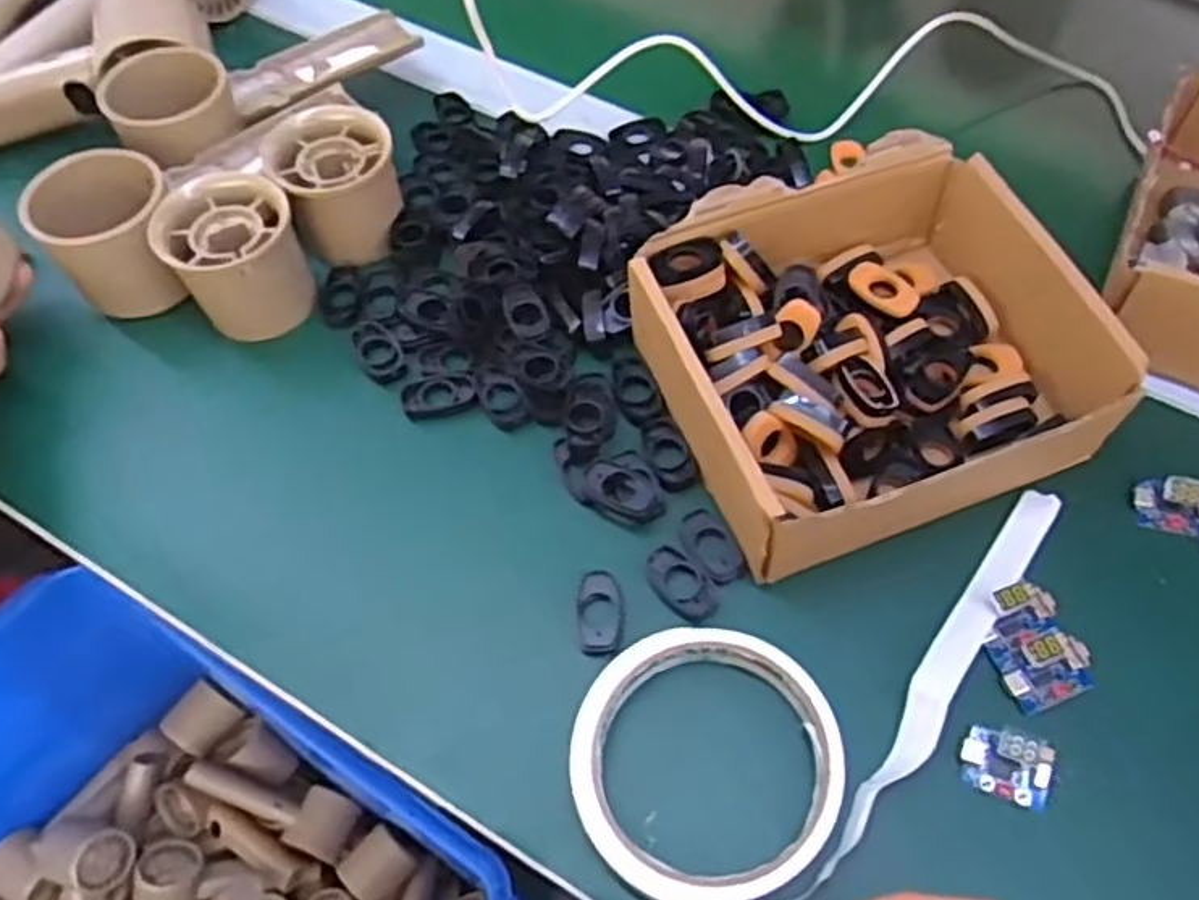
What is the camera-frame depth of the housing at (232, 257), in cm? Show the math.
Opposite edges: (206, 176), (261, 342)
Real size across the line of sight ≈ 7.8 cm
Size in pixels = √((261 - 206)² + (342 - 176)²) = 175 px
Focal length ≈ 930 px
Distance from the camera = focal length · real size / size in pixels = 930 · 7.8 / 175 = 41.5 cm
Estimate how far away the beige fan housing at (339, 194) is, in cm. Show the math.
Opposite edges: (331, 103), (331, 266)
Real size across the line of sight ≈ 7.8 cm
Size in pixels = 266 - 103 = 163 px
Distance from the camera = focal length · real size / size in pixels = 930 · 7.8 / 163 = 44.5 cm
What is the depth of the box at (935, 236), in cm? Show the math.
Opposite edges: (676, 426), (1080, 271)
Real size across the line of sight ≈ 17.9 cm
Size in pixels = √((1080 - 676)² + (426 - 271)²) = 433 px
Distance from the camera = focal length · real size / size in pixels = 930 · 17.9 / 433 = 38.4 cm
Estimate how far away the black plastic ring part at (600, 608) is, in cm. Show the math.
Opposite edges: (600, 569), (599, 658)
Real size across the line of sight ≈ 3.4 cm
Size in pixels = √((600 - 599)² + (658 - 569)²) = 89 px
Distance from the camera = focal length · real size / size in pixels = 930 · 3.4 / 89 = 35.5 cm
